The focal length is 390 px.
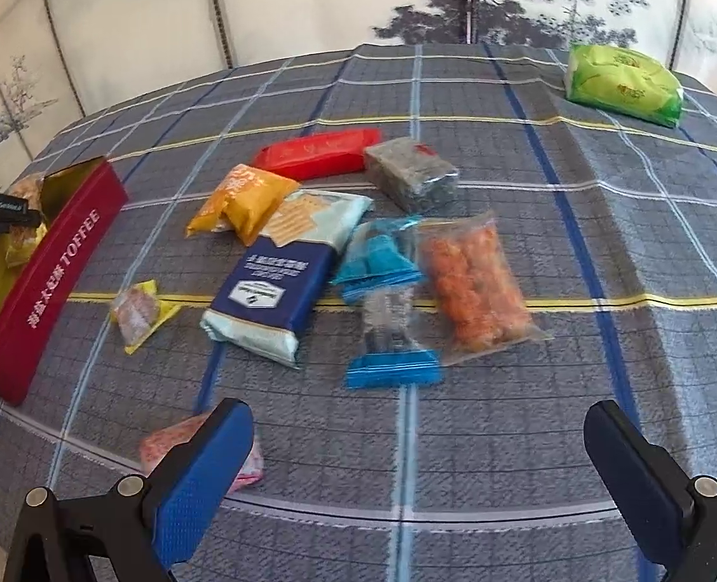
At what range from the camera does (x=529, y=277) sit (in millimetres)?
206

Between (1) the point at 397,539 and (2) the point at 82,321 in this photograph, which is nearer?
(1) the point at 397,539

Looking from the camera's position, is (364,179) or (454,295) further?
(364,179)

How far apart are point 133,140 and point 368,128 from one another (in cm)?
35.5

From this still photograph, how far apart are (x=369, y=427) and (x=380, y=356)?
0.108ft

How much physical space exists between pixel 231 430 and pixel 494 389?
0.398ft

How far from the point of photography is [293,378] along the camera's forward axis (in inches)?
7.47

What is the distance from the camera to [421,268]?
20.9cm

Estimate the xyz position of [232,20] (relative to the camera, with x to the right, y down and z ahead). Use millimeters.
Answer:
(-282, -548, 635)

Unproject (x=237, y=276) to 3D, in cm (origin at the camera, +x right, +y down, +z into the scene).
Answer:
(-7.0, -0.8, 21.9)

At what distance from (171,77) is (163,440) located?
890 mm

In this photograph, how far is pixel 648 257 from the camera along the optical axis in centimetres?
19.8

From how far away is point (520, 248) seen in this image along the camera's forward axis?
22.1 centimetres

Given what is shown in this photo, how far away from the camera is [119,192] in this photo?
329 millimetres

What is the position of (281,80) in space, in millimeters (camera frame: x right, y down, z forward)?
(-117, -291, 484)

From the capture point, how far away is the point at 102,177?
30.1cm

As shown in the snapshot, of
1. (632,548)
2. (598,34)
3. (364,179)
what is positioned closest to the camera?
(632,548)

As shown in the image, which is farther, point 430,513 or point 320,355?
point 320,355

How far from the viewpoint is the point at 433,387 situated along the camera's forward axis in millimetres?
175

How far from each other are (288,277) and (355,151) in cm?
13.2

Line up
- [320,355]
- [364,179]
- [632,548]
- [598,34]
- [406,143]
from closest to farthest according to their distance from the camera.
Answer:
[632,548], [320,355], [406,143], [364,179], [598,34]

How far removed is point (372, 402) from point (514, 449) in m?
0.068

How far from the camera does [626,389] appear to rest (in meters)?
0.153
